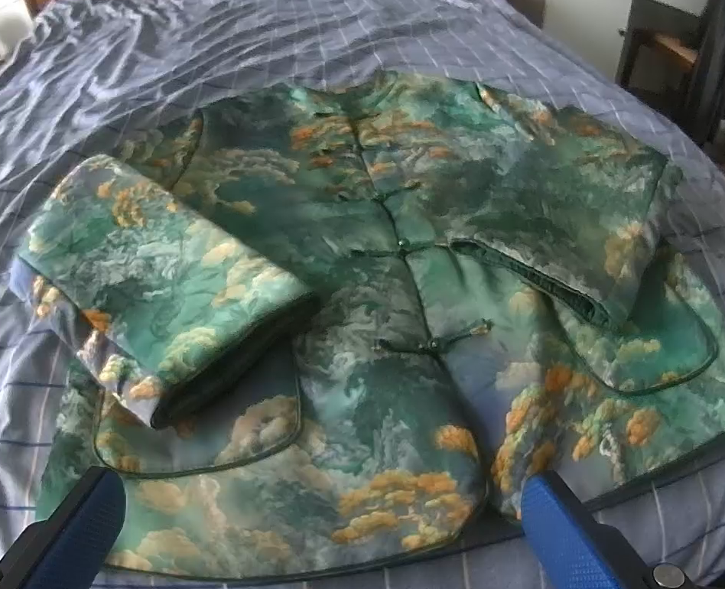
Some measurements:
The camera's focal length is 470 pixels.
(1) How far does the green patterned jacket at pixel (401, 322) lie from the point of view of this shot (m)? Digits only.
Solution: 0.324
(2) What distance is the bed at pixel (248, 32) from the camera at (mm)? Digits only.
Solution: 936
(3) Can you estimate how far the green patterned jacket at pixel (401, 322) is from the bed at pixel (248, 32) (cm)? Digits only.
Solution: 91.2
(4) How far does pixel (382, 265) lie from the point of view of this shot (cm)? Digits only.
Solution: 36.2
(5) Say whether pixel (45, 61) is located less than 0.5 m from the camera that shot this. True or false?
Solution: False
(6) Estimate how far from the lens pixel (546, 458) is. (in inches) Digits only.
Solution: 10.1
